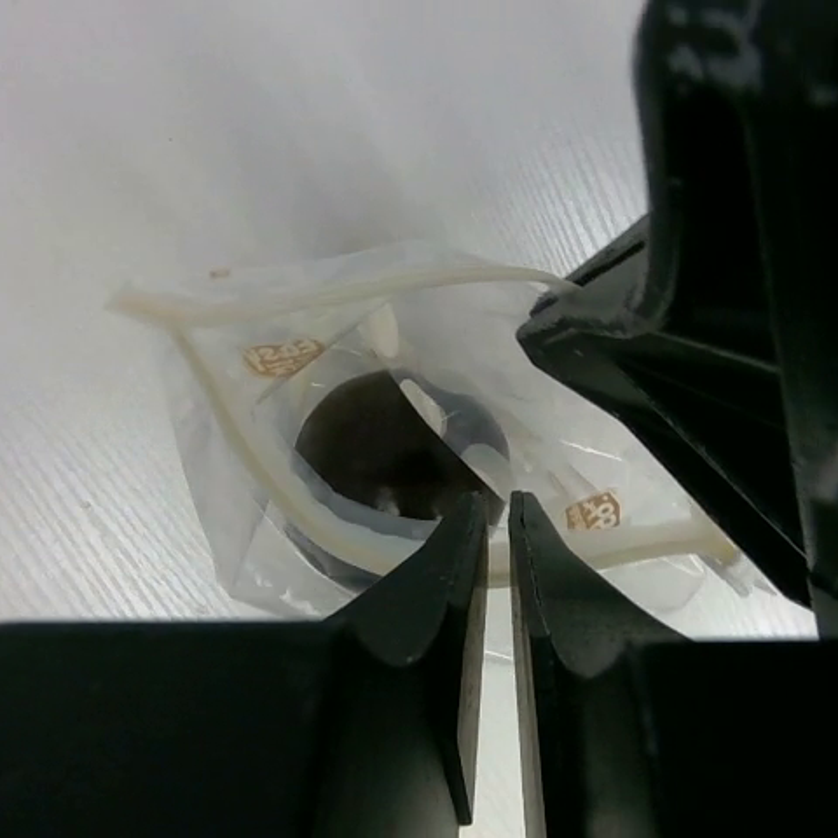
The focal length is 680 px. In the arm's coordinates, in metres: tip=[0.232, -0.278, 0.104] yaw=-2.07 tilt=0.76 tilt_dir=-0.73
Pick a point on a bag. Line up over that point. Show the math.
Bag: at (351, 391)
Where the gripper would land: (442, 443)
Error right in the image: about -0.031 m
Error up in the image: about 0.021 m
Image right, in the arm's axes = (cos(yaw), sin(yaw)) = (cos(-2.07), sin(-2.07)) = (-0.479, -0.878)
Image up, in the arm's axes = (-sin(yaw), cos(yaw)) = (0.878, -0.479)
Move = error right * image right + error up * image up = -0.031 * (-0.479, -0.878) + 0.021 * (0.878, -0.479) = (0.033, 0.017) m
Goal = tip + move = (0.232, -0.278) + (0.033, 0.017) = (0.265, -0.261) m
Distance to move = sqrt(0.033^2 + 0.017^2) = 0.037 m
Lined up already (within 0.02 m)? 0.037 >= 0.02, so no
